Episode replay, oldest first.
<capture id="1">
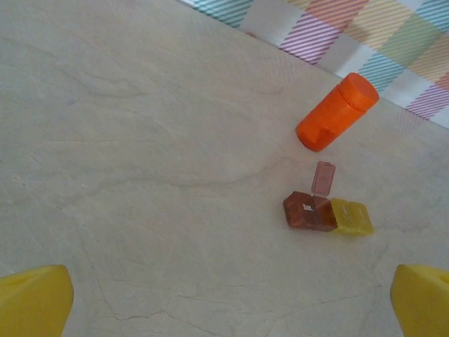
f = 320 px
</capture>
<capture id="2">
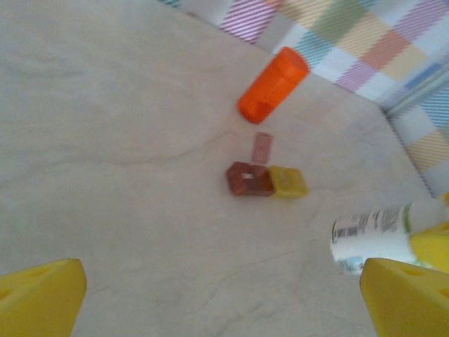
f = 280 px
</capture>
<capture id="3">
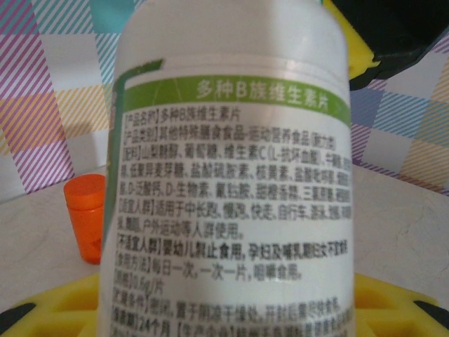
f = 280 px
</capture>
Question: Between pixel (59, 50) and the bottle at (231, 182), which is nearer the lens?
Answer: bottle at (231, 182)

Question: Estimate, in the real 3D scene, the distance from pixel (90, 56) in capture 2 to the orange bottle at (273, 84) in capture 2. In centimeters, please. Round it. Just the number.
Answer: 23

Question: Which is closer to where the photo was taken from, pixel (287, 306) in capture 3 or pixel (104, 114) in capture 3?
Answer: pixel (287, 306) in capture 3

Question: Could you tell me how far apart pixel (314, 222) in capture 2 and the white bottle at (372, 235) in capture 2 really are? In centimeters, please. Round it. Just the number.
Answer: 17

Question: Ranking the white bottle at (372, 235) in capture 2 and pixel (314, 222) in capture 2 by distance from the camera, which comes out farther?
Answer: pixel (314, 222) in capture 2

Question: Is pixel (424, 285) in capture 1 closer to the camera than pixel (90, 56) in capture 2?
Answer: Yes

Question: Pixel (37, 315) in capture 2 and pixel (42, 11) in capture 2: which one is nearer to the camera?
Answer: pixel (37, 315) in capture 2

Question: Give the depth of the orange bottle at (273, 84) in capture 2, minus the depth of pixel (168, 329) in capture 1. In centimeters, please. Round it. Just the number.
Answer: 13

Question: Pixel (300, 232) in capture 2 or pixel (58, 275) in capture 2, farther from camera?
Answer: pixel (300, 232) in capture 2

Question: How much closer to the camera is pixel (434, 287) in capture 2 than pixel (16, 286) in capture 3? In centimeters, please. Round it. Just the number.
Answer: 26

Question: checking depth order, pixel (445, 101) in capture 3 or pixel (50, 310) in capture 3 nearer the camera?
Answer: pixel (50, 310) in capture 3

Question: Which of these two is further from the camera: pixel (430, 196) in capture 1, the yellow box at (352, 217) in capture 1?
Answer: pixel (430, 196) in capture 1

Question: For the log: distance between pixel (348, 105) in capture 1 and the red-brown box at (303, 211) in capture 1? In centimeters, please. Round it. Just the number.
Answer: 15

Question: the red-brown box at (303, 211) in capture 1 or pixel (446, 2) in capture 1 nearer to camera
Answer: red-brown box at (303, 211) in capture 1

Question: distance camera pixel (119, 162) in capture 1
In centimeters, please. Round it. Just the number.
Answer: 30

